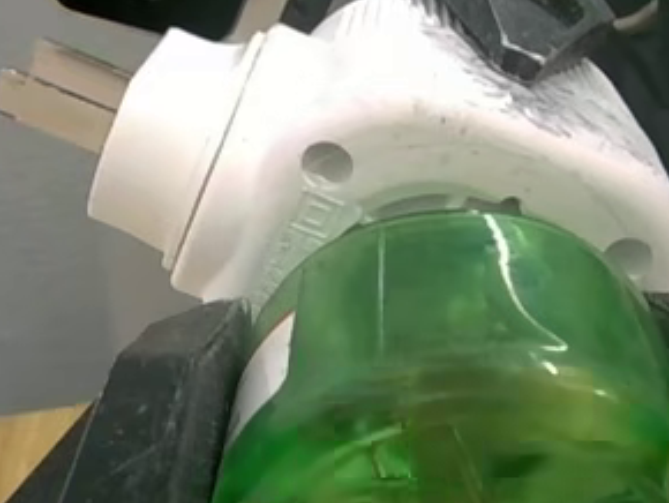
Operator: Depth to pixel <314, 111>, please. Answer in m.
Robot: It's 0.096 m away.
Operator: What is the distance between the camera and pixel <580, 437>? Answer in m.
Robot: Close to 0.068 m.
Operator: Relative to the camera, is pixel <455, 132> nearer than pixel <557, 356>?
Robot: No
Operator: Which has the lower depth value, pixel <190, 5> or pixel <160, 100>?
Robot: That would be pixel <160, 100>.
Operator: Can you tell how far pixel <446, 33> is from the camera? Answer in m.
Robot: The camera is 0.110 m from pixel <446, 33>.
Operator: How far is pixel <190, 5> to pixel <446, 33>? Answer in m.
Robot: About 0.104 m.
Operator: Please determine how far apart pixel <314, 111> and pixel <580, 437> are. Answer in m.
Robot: Looks like 0.045 m.
